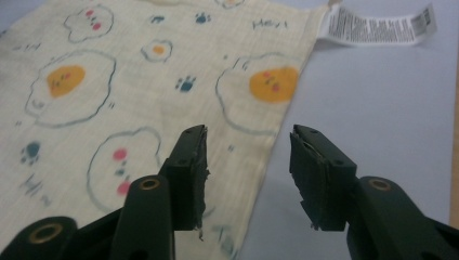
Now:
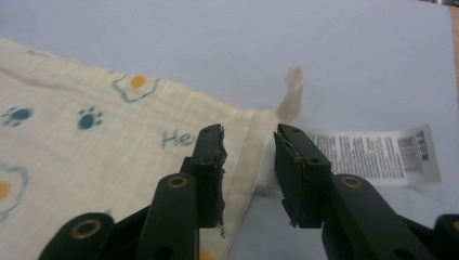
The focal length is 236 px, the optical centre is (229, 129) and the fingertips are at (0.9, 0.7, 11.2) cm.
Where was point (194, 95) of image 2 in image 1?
[269, 4]
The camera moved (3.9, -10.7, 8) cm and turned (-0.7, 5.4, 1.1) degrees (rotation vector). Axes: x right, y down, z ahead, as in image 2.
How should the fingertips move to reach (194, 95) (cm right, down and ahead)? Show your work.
In image 1: (269, 4)
Lens distortion: small
Corrected for the turn = (269, 4) rotated by (0.7, -5.4, -1.1) degrees = (244, 1)
Parallax in y = 1 - 95 = -94 px
Pixels from centre = 1 - 129 = -128 px
Depth = (focal length * move down - pixels from centre * move ahead) / parallax = (236 * (-10.7) - (-128) * 8) / (-94) = (-2525.2 - (-1024)) / (-94) = -1501.2 / (-94) = 16.0 cm
Right of the camera = (x - centre x) * depth / focal length = (194 - 229) * 16.0 / 236 = -2.4 cm
Down from the camera = (y - centre y) * depth / focal length = (95 - 129) * 16.0 / 236 = -2.3 cm
Offset = (right, down, depth) - fingertips = (-2.4, -2.3, 16.0) - (0.9, 0.7, 11.2) = (-3.3, -3.0, 4.8) cm
If I closed now, would that point be between the fingertips? no
